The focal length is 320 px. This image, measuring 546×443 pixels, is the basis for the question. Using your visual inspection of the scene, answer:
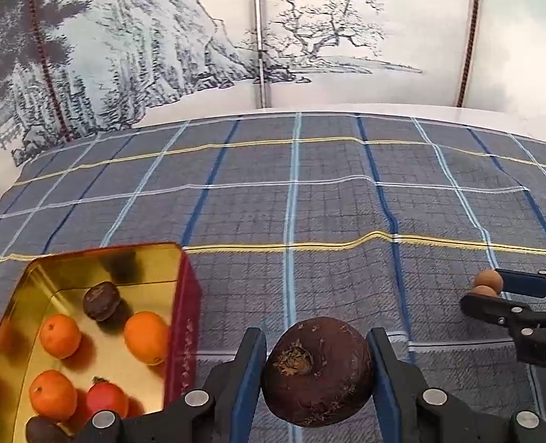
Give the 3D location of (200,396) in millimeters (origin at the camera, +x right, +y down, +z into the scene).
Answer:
(-20, 44, 72)

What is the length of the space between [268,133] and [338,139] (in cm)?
11.2

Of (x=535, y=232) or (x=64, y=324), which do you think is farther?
(x=535, y=232)

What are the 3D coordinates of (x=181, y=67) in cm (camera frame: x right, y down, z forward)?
(-20.9, -33.8, 62.9)

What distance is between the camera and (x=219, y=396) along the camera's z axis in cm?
7.4

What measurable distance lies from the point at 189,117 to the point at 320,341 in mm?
704

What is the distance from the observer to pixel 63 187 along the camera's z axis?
454 mm

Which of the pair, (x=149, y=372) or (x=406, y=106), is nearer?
(x=149, y=372)

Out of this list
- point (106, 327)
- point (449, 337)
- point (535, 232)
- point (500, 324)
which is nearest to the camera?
point (500, 324)

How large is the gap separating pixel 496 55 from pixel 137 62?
2.782 ft

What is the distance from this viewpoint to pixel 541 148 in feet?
1.489

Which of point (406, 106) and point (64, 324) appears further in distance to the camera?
point (406, 106)

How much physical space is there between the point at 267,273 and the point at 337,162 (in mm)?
200

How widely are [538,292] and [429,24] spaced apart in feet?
2.150

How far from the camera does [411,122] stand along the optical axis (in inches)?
20.10

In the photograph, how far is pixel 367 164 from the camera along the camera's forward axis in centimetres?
40.1

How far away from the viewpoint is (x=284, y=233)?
312mm

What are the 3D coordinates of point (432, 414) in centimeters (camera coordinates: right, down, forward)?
(3.6, 4.5, 5.8)

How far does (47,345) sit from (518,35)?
3.431 feet

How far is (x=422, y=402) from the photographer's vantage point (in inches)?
2.46

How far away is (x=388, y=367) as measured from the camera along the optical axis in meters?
0.081

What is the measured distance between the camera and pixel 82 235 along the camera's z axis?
0.348 meters

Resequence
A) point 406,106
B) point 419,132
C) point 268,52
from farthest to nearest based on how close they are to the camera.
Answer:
point 268,52
point 406,106
point 419,132
